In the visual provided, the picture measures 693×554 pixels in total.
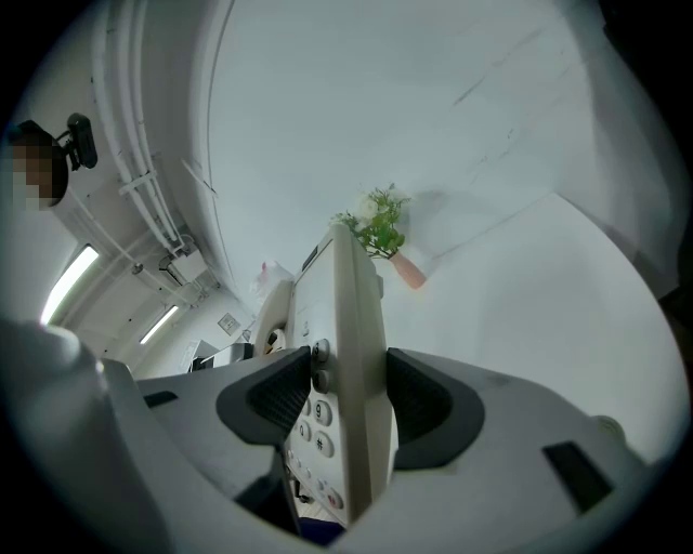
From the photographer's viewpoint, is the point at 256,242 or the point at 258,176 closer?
the point at 258,176

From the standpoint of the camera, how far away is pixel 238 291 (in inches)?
131.75

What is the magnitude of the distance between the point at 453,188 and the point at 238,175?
1.085m

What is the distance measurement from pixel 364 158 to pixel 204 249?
3.906 metres

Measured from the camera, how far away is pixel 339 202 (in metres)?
0.590

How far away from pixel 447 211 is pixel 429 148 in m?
0.179

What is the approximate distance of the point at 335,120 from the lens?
390 millimetres

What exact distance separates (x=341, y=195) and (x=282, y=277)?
2.790 feet

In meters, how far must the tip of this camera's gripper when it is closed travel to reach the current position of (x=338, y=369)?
0.020

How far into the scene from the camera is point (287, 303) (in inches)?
6.41

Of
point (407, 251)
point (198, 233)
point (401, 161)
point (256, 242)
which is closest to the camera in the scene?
point (401, 161)

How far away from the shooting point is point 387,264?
657 millimetres

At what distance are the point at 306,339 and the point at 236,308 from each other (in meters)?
5.525

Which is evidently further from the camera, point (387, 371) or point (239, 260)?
point (239, 260)

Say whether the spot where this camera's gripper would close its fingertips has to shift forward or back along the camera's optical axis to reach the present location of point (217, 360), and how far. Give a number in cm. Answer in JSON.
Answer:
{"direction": "forward", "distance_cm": 3.2}

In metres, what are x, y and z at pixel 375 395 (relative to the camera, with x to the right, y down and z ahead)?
(0.019, 0.079, 0.090)

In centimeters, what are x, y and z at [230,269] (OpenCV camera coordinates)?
(-199.3, -3.9, 249.2)

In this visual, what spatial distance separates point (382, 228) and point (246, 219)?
3.611 ft

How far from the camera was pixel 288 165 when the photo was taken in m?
0.586

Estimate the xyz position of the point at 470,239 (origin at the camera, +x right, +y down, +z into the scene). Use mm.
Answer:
(376, -98, 417)

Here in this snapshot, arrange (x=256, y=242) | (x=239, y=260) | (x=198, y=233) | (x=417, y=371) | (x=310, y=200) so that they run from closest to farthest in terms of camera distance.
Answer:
(x=417, y=371) < (x=310, y=200) < (x=256, y=242) < (x=239, y=260) < (x=198, y=233)

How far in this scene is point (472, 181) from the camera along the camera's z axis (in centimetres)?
32.3

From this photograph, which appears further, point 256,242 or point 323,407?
point 256,242

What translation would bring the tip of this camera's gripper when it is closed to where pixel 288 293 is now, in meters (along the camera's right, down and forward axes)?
(-0.052, -0.030, 0.059)

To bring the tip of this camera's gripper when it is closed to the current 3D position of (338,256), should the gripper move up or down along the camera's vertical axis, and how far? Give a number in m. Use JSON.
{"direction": "up", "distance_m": 0.064}

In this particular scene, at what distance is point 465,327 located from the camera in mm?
254

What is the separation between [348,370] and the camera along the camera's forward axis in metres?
0.087
